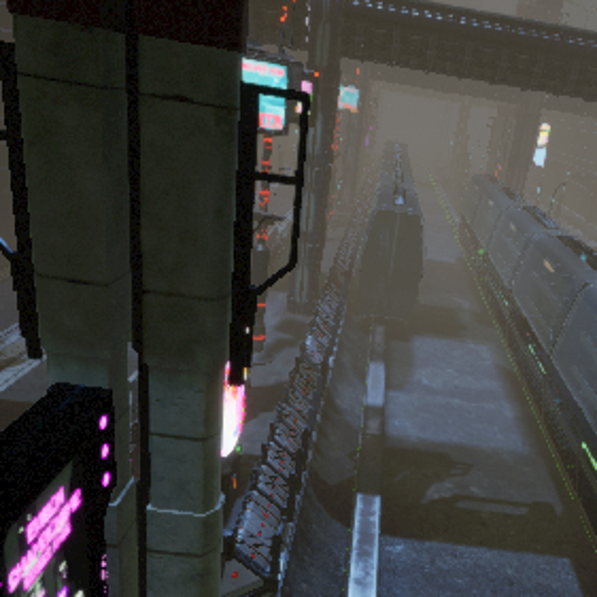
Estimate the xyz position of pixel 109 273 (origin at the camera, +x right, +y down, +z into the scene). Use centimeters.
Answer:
(-206, -20, 828)

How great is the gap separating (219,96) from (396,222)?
75.9 ft

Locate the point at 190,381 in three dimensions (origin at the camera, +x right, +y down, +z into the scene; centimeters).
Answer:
(-127, 105, 848)

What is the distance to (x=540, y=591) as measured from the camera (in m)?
14.6

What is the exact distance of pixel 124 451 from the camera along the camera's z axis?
9348 mm

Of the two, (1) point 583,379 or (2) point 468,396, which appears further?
(2) point 468,396

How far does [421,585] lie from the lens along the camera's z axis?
48.2 feet

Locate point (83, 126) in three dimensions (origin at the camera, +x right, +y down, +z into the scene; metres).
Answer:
(-2.10, -1.65, 7.84)

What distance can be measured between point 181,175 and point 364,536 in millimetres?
10431

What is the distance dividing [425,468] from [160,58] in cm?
1554

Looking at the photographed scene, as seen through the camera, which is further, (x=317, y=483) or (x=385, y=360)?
(x=385, y=360)

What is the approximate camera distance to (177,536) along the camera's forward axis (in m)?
9.05

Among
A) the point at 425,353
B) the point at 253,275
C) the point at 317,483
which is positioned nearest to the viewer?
the point at 317,483

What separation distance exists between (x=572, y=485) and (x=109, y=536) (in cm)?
1345

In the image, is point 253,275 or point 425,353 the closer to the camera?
point 253,275

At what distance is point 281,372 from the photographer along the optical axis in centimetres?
2373

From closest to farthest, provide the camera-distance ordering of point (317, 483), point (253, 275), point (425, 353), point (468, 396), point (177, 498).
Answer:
1. point (177, 498)
2. point (317, 483)
3. point (253, 275)
4. point (468, 396)
5. point (425, 353)

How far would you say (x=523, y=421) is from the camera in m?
24.2

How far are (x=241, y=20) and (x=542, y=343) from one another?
1812 cm

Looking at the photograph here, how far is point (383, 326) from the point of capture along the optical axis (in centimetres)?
3132

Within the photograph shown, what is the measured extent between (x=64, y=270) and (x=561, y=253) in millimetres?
24190

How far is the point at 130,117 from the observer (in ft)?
27.0

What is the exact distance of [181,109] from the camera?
25.1 ft
